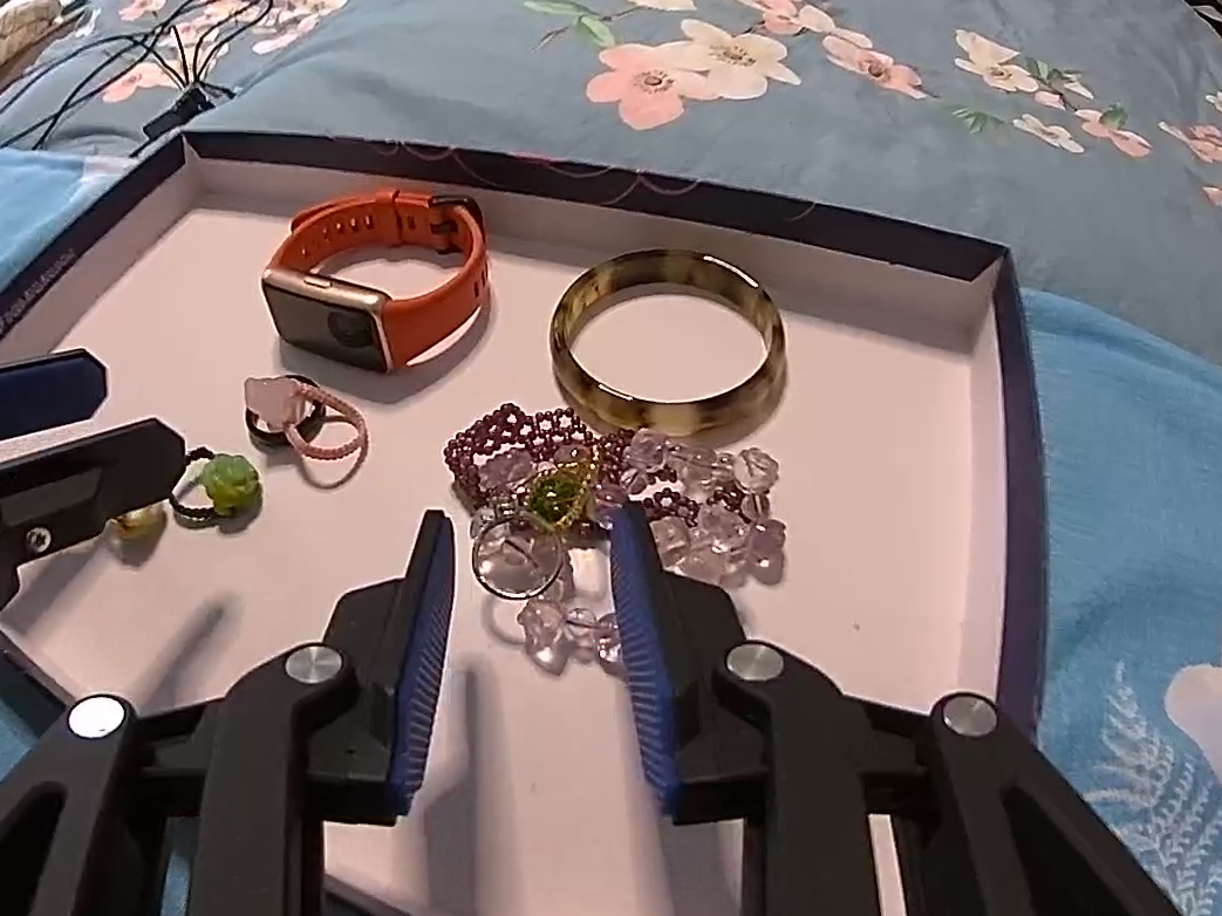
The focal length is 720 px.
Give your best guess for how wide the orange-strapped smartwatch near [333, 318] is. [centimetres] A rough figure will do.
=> 6 centimetres.
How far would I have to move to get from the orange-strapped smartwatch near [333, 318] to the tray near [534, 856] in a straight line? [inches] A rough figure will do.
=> 5 inches.
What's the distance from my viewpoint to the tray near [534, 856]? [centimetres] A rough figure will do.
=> 11 centimetres.
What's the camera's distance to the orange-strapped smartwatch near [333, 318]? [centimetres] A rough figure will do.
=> 19 centimetres.
